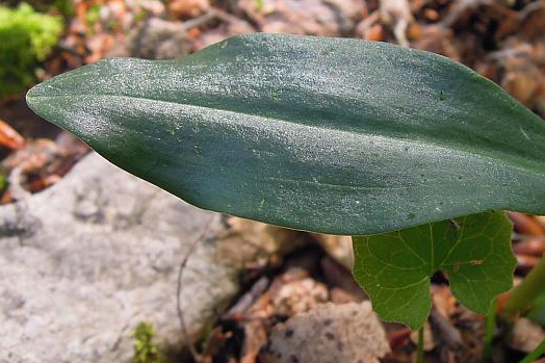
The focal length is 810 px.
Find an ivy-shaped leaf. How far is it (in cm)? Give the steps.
Position in the image: (432, 254)
Edges: (359, 281), (511, 250)
Apparent span = √((511 − 359)² + (281 − 250)²) = 155 px
Actual span ≈ 3.2 cm
Depth = focal length × actual span / apparent span = 810 × 3.2 / 155 = 16.7 cm
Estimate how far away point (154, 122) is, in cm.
15.4
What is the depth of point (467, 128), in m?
0.16
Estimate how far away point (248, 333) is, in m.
0.21
